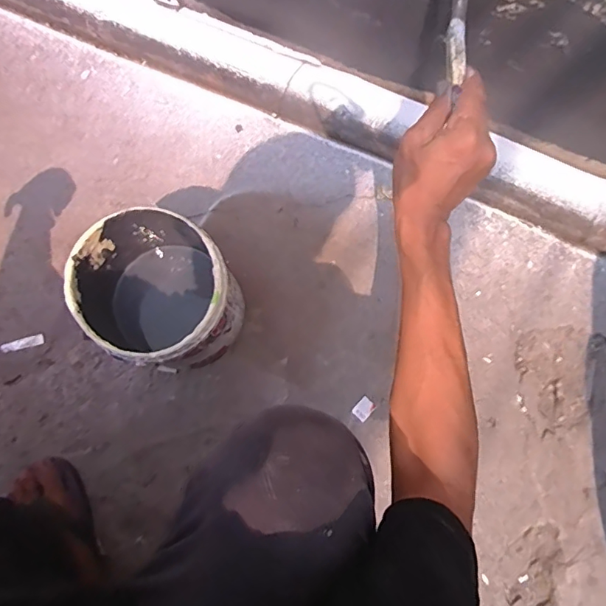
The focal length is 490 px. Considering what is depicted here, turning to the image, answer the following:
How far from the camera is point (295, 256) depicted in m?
0.730

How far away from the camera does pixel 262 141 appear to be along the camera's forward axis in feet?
2.515

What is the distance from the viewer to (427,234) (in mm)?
424

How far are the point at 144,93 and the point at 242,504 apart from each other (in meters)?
0.694

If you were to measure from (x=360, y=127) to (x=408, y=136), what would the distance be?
30.4cm

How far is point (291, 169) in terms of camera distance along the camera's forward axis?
76.0 cm

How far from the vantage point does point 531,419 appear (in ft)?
2.246

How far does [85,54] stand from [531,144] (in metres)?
0.708

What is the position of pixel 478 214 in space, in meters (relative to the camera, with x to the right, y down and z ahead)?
(0.260, -0.131, 0.727)

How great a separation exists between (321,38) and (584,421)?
0.645 meters

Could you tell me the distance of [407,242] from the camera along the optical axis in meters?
0.429

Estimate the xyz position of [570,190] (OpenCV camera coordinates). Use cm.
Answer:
(36.3, -15.3, 66.6)

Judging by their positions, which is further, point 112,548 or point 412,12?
point 112,548

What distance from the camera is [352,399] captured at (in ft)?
2.276

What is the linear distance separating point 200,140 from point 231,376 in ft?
1.207

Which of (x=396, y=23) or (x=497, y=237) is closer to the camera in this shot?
(x=396, y=23)

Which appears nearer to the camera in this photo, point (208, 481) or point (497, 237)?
point (208, 481)

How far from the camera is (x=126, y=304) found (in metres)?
0.712

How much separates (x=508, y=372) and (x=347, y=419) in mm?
238

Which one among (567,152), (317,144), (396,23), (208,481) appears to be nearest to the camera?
(208,481)

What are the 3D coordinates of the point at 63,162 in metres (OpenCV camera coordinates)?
(-0.375, -0.220, 0.767)

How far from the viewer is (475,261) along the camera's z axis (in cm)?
72.0

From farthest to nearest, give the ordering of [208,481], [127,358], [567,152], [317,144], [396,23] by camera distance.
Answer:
[317,144] > [567,152] > [396,23] > [127,358] > [208,481]
